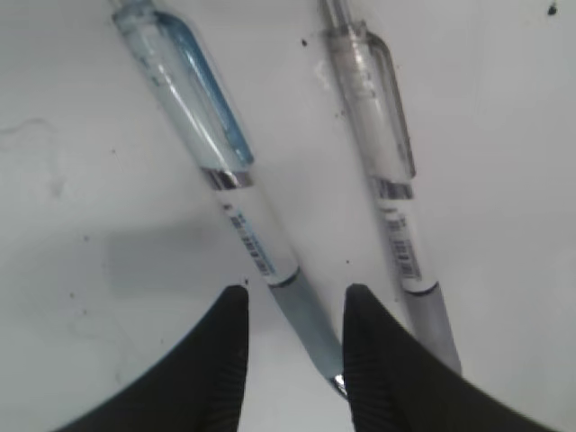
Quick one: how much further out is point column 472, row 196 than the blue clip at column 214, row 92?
2.5 cm.
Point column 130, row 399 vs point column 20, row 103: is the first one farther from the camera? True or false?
False.
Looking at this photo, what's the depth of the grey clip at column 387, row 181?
13.0 cm.
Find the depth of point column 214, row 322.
9.6 cm.
